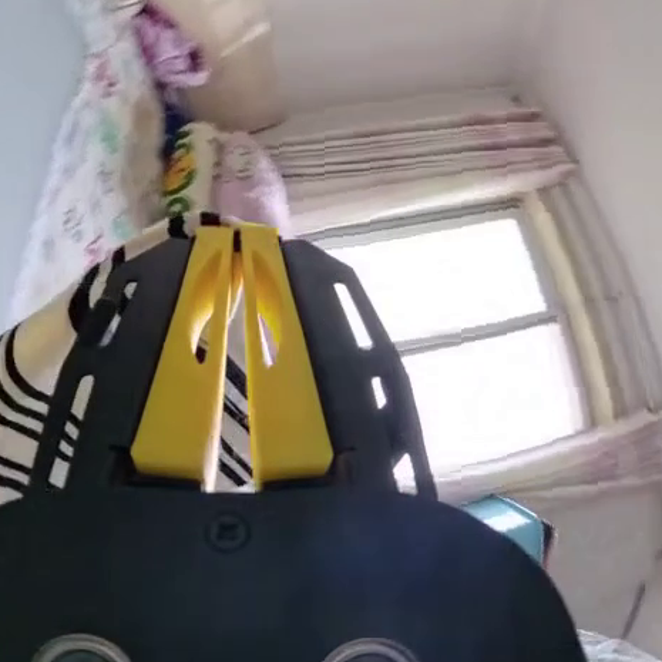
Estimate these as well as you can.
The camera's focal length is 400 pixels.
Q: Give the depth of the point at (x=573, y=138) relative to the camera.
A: 2.30m
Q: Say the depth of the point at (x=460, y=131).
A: 2.45m
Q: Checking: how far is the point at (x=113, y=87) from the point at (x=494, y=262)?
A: 2.44m
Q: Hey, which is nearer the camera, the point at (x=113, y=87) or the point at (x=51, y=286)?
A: The point at (x=51, y=286)
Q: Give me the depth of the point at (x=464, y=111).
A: 2.60m
